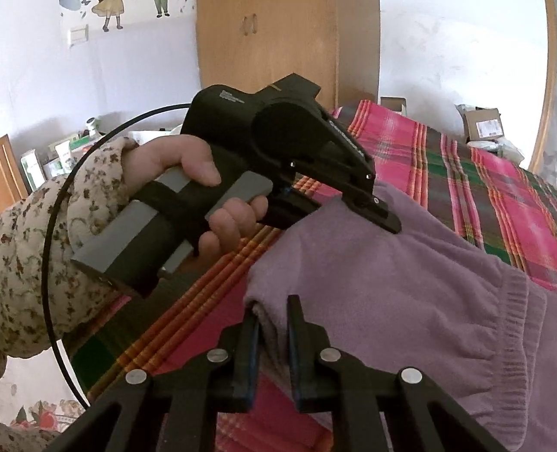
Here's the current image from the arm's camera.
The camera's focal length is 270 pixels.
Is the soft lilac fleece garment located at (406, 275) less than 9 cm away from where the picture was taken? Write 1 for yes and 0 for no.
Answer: 0
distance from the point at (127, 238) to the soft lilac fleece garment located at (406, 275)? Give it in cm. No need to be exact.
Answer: 17
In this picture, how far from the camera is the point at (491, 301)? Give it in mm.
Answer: 136
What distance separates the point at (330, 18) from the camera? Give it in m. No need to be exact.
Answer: 0.75
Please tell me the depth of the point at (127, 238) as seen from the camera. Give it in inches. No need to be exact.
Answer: 4
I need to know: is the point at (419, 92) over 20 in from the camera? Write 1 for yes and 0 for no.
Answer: 1
